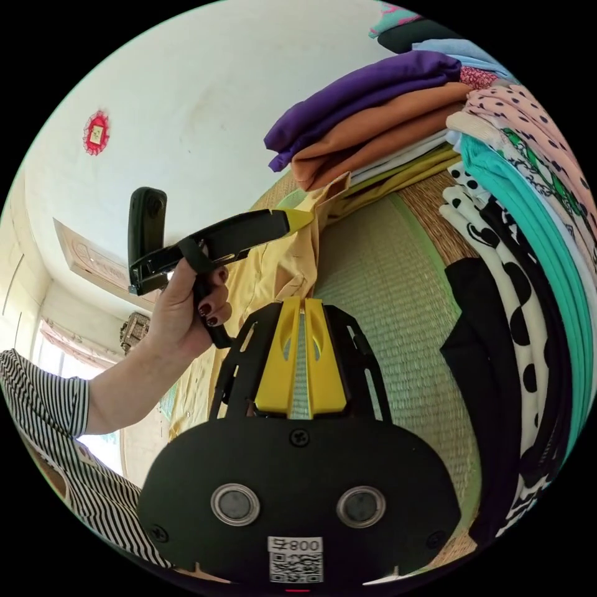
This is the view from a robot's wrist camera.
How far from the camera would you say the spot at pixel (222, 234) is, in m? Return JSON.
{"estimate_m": 0.127}
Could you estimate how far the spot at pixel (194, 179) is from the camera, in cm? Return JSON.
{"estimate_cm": 58.9}
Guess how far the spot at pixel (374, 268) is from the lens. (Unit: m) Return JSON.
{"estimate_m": 0.190}
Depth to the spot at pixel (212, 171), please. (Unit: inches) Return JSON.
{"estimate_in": 22.6}
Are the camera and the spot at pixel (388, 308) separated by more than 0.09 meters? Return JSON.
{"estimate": true}
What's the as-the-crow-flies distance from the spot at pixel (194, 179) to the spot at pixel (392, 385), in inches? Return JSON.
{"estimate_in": 38.0}
